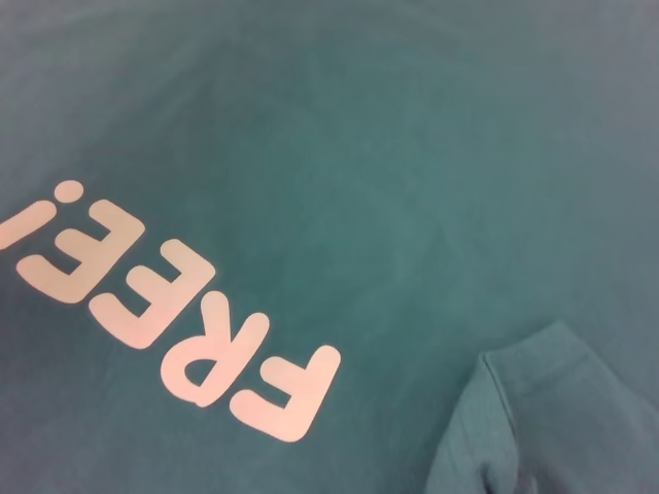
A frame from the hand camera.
<question>Need the farther of the spot at pixel column 207, row 23 and the spot at pixel column 560, row 466 from the camera.</question>
<answer>spot at pixel column 207, row 23</answer>
<question>Can you tell me which is farther away, the spot at pixel column 213, row 195 or the spot at pixel column 120, row 434?</question>
<answer>spot at pixel column 213, row 195</answer>
<question>Which is farther from the spot the photo was taken from, the spot at pixel column 492, row 140 or the spot at pixel column 124, row 215?</question>
<answer>spot at pixel column 492, row 140</answer>
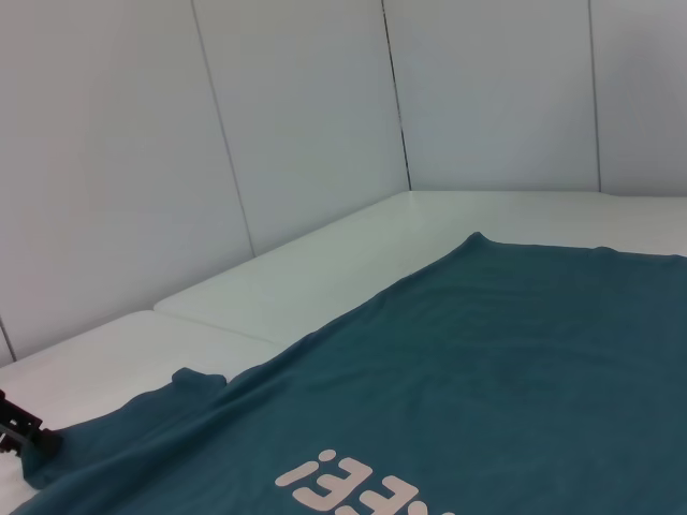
<question>Need the farther of the spot at pixel column 519, row 194 and the spot at pixel column 310, row 317 from the camera.</question>
<answer>spot at pixel column 519, row 194</answer>
<question>Can you tell me which is farther away, the spot at pixel column 566, row 170 or the spot at pixel column 553, row 343?</question>
<answer>spot at pixel column 566, row 170</answer>
<question>Which is farther from the spot the photo was taken from, the spot at pixel column 603, row 458 or the spot at pixel column 592, row 321?</question>
<answer>spot at pixel column 592, row 321</answer>
